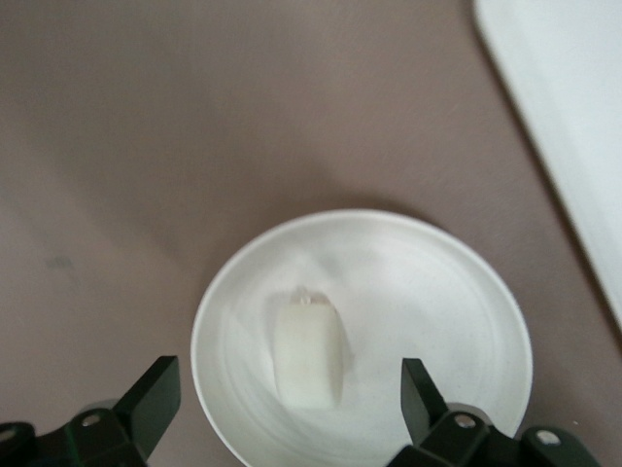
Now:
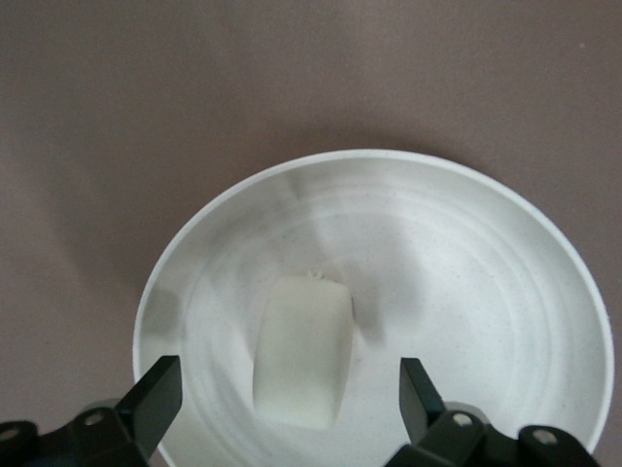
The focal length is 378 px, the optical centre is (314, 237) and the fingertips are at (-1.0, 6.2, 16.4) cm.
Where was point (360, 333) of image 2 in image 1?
[349, 335]
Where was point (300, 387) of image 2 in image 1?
[306, 380]
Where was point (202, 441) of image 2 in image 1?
[243, 422]
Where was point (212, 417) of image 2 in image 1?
[249, 404]
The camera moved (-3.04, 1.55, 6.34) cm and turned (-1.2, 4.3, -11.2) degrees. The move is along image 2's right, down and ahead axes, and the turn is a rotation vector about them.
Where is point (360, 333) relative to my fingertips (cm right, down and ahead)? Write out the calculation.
Same point in image 1: (349, 335)
Lens distortion: small
Without the rotation = (349, 335) rotated by (1.2, -4.3, 11.2) degrees = (302, 329)
Shift in x = 302 − 360 = -58 px
Pixels from centre = 302 − 314 = -12 px
Depth = (focal length × move right − pixels from centre × move ahead) / shift = (378 × (-3.04) − (-12) × 6.34) / (-58) = (-1149.12 − (-76.08)) / (-58) = -1073.04 / (-58) = 18.5 cm
Right of the camera = (x − centre x) × depth / focal length = (360 − 314) × 18.5 / 378 = 2.3 cm
Down from the camera = (y − centre y) × depth / focal length = (333 − 237) × 18.5 / 378 = 4.7 cm
From the fingertips = (right, down, depth) − fingertips = (2.3, 4.7, 18.5) − (-1.0, 6.2, 16.4) = (3.3, -1.5, 2.1) cm
Between the fingers? no
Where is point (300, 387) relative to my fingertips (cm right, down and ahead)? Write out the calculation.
Same point in image 1: (306, 380)
Lens distortion: small
Without the rotation = (306, 380) rotated by (1.2, -4.3, 11.2) degrees = (251, 365)
Shift in x = 251 − 300 = -49 px
Pixels from centre = 251 − 314 = -63 px
Depth = (focal length × move right − pixels from centre × move ahead) / shift = (378 × (-3.04) − (-63) × 6.34) / (-49) = (-1149.12 − (-399.42)) / (-49) = -749.7 / (-49) = 15.3 cm
Right of the camera = (x − centre x) × depth / focal length = (300 − 314) × 15.3 / 378 = -0.6 cm
Down from the camera = (y − centre y) × depth / focal length = (387 − 237) × 15.3 / 378 = 6.1 cm
From the fingertips = (right, down, depth) − fingertips = (-0.6, 6.1, 15.3) − (-1.0, 6.2, 16.4) = (0.4, -0.1, -1.1) cm
Between the fingers? yes
